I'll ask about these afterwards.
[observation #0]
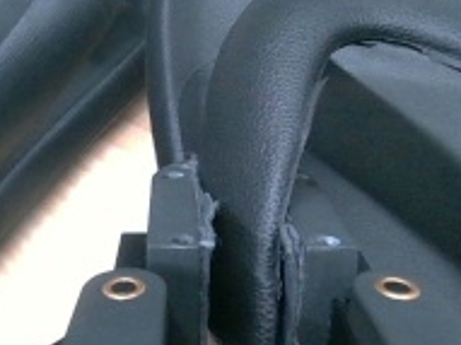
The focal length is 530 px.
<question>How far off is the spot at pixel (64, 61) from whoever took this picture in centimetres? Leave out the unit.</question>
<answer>16.2</answer>
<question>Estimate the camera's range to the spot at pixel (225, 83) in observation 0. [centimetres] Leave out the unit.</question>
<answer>10.6</answer>
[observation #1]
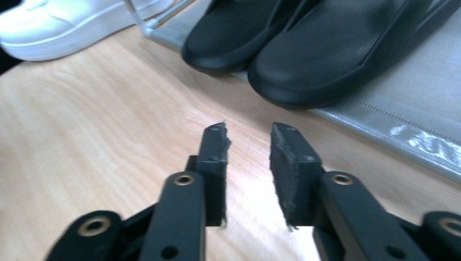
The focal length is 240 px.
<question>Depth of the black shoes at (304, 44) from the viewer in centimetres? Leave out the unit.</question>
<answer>20.2</answer>
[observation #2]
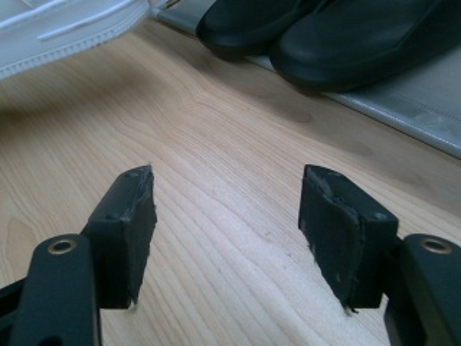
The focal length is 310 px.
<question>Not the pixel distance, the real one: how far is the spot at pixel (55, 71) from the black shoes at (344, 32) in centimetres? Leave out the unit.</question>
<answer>30.7</answer>
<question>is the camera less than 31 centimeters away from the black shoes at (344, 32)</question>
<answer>yes</answer>
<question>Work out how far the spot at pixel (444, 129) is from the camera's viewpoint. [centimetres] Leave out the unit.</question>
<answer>21.8</answer>
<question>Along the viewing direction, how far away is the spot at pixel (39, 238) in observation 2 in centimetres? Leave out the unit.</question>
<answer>21.3</answer>
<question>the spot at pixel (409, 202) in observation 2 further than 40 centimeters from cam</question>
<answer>no</answer>
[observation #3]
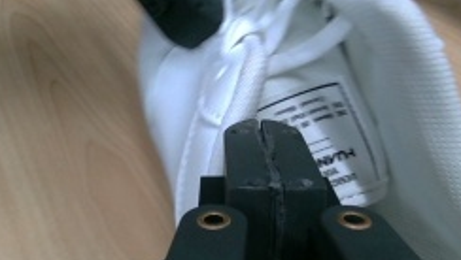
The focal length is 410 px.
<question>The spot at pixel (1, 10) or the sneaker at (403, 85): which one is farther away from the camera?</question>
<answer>spot at pixel (1, 10)</answer>
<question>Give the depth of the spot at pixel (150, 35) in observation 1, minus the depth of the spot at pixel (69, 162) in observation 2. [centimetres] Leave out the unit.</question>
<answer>7.0</answer>
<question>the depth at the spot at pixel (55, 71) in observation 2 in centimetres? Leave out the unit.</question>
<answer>34.6</answer>
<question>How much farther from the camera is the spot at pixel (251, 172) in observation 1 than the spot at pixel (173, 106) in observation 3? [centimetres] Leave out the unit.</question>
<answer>2.4</answer>
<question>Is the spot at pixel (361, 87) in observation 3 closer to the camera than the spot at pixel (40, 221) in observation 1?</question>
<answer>yes</answer>
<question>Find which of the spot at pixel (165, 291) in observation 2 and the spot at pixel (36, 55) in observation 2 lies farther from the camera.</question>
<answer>spot at pixel (36, 55) in observation 2</answer>
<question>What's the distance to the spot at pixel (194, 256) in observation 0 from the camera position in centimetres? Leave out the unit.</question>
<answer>7.7</answer>
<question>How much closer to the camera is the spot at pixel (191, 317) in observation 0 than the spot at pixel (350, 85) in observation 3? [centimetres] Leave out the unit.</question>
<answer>5.6</answer>
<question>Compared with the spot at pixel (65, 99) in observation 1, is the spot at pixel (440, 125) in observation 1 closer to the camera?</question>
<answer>yes</answer>
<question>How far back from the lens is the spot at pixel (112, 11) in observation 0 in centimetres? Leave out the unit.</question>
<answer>17.2</answer>
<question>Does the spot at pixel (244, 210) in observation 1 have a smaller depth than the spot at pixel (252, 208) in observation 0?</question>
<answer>no</answer>
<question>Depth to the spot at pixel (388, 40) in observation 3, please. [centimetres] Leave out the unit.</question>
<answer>10.9</answer>
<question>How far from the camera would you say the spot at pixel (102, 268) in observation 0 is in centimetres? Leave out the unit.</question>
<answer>17.6</answer>
